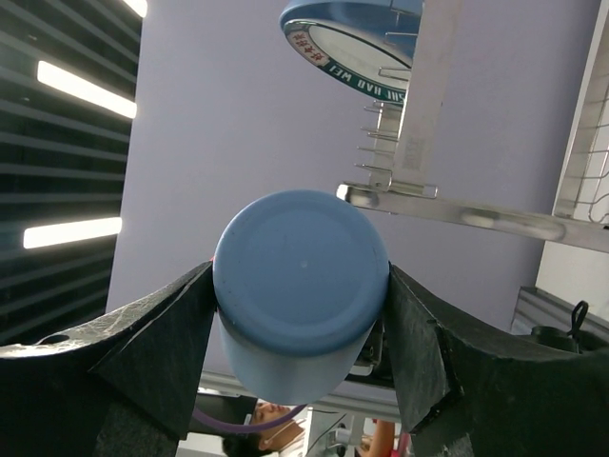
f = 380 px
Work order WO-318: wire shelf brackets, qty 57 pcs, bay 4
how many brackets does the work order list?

The work order lists 57 pcs.

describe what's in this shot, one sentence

A dark two-fingered gripper holds a rounded blue object in front of a plain grey-lavender panel, with metal wire racks to the right and strip lights on the ceiling at left.

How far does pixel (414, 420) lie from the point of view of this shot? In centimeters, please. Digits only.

10

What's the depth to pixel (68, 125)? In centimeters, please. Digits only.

240

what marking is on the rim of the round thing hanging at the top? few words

white lettering on a green band

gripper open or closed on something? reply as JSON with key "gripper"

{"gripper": "closed"}

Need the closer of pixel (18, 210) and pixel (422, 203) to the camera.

pixel (422, 203)

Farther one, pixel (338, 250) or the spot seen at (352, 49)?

spot seen at (352, 49)

